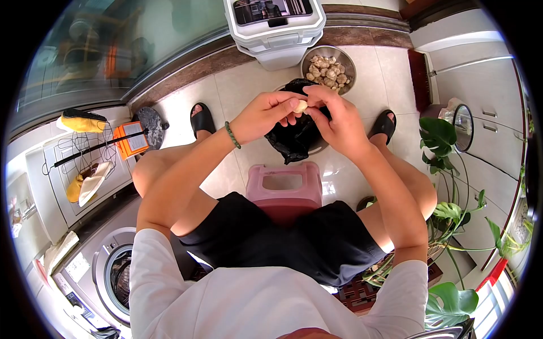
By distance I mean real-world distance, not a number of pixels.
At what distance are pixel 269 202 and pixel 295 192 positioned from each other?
104mm

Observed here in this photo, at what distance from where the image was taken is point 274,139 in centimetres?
50.8

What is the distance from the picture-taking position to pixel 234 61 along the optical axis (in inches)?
25.71

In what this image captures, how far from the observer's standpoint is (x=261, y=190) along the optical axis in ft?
2.089

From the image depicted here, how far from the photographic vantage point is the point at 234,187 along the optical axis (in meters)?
0.886

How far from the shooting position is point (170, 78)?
2.224 ft

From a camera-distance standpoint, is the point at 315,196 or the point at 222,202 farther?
the point at 315,196

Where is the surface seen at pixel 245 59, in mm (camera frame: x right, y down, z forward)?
(-128, -529, 654)

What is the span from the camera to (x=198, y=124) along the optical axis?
0.711 metres

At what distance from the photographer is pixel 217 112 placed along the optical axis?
2.484 feet

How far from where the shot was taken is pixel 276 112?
0.857 feet

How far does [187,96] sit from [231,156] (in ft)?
1.284

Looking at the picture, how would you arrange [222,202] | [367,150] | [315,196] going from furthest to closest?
[315,196] > [222,202] > [367,150]

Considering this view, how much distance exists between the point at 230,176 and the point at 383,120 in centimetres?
80.0

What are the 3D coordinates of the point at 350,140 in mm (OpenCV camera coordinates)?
(115, -54, 240)

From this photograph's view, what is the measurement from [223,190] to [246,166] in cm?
18.9

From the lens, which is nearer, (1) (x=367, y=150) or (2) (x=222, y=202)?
(1) (x=367, y=150)

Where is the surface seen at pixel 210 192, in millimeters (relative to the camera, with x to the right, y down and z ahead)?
(-346, 88, 917)

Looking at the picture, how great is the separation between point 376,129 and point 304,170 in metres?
0.400

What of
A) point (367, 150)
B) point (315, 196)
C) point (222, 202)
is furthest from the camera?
point (315, 196)

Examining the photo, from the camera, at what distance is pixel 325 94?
0.653ft

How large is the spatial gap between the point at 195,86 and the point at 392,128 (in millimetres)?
972

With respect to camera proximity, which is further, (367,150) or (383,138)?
(383,138)
